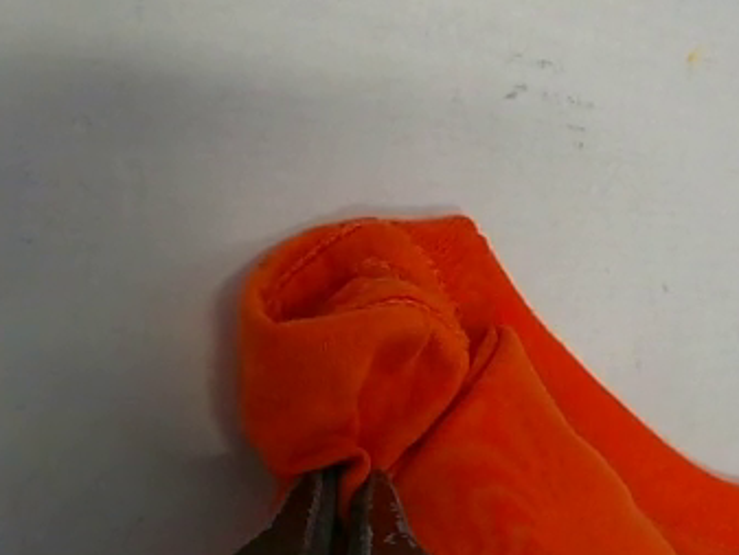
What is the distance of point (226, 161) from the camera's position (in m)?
0.142

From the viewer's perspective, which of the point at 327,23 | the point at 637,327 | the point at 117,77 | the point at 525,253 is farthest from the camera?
the point at 637,327

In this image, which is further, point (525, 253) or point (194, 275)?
point (525, 253)

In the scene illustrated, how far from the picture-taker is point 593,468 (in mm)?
175

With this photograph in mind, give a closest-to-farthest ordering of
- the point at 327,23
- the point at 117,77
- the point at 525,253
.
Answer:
the point at 117,77 < the point at 327,23 < the point at 525,253

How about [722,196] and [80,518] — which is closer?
[80,518]

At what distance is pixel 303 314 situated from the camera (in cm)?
15.3

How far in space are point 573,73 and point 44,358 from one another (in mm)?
123

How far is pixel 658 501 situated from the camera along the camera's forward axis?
219 millimetres

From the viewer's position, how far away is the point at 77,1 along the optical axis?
12.6 centimetres

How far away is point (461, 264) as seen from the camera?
0.559ft

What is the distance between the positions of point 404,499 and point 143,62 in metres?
0.090

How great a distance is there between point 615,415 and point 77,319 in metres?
0.127

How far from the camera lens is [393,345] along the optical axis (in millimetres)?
151

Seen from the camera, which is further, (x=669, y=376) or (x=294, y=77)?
(x=669, y=376)

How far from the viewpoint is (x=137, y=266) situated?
0.135 meters

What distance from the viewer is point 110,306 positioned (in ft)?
0.435

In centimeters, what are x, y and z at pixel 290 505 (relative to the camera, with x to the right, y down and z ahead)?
(-1.1, 3.2, 11.9)

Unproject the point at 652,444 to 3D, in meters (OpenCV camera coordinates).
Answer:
(0.071, 0.042, 0.211)

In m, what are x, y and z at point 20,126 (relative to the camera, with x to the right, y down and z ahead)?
(-0.048, -0.021, 0.123)

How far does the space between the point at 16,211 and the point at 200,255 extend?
0.095 feet

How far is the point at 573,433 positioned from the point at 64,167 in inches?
4.38
